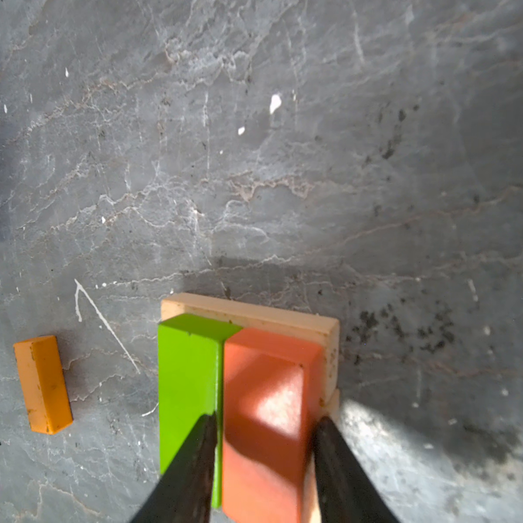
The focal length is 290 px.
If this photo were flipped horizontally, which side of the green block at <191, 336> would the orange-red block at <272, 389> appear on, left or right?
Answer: left
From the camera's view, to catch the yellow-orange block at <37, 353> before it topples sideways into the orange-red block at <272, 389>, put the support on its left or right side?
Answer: right
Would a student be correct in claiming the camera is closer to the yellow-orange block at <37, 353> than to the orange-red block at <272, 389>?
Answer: no
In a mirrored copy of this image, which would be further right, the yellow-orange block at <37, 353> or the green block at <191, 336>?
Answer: the yellow-orange block
